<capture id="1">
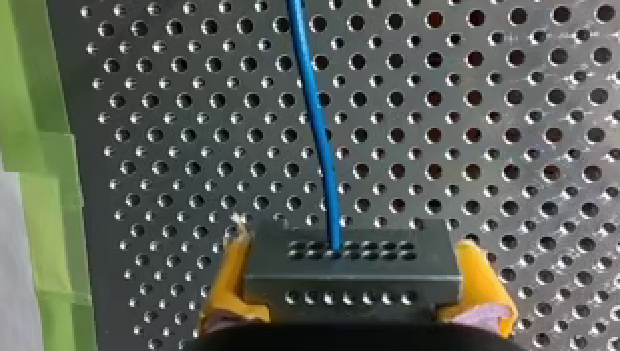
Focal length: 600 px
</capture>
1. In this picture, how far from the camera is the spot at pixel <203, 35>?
33.1 cm
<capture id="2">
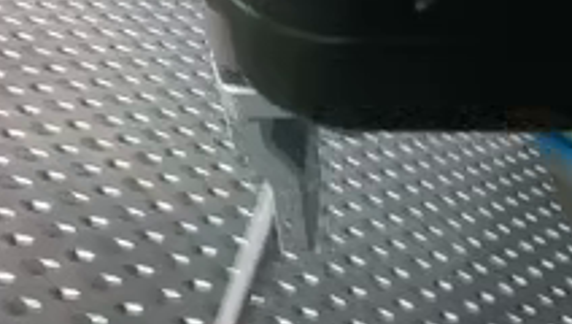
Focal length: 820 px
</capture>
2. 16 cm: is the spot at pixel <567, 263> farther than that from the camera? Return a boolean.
true
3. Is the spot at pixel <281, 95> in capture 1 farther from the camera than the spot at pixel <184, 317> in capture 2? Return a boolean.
true
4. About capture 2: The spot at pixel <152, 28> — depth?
45.7 cm
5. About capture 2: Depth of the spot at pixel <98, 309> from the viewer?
27.3 cm
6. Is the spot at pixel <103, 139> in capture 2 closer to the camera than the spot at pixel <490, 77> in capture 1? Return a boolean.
false
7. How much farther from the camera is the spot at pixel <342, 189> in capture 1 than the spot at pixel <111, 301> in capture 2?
6.4 cm
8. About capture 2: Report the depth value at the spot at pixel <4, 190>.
30.8 cm
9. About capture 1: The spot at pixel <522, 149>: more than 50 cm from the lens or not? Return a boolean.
false
